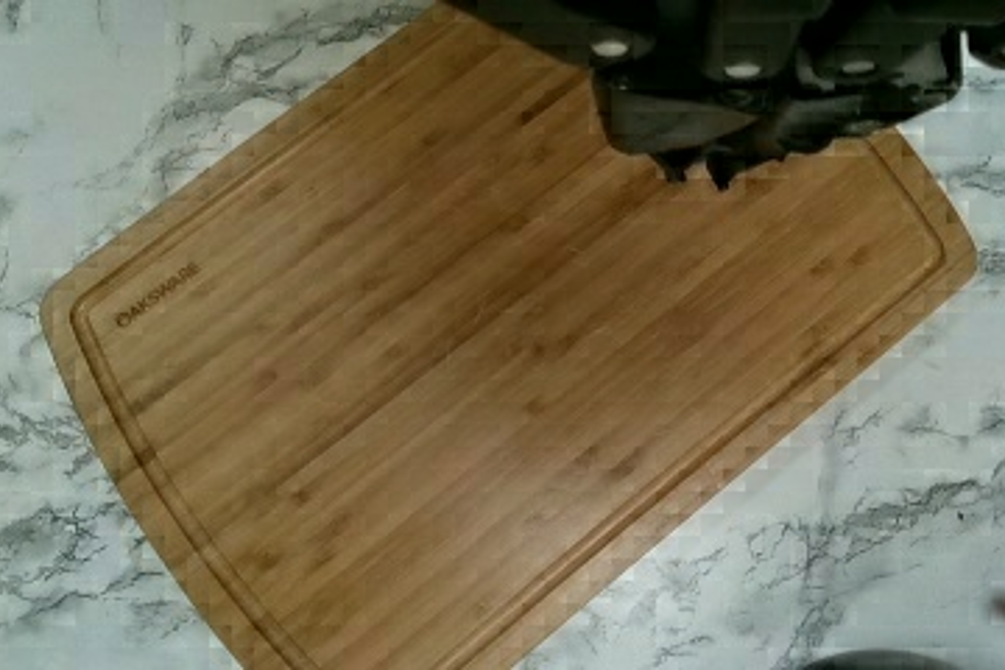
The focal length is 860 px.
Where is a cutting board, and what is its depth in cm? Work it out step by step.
Pixel: (501, 378)
Opposite edges: (329, 81), (668, 532)
Span in pixels = √((668 - 329)² + (532 - 81)²) = 564 px
Real span ≈ 29.6 cm
Distance from the camera = focal length · real span / span in pixels = 860 · 29.6 / 564 = 45.1 cm
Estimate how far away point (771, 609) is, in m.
0.429
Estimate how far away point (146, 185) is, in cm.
45.7
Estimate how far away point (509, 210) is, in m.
0.448
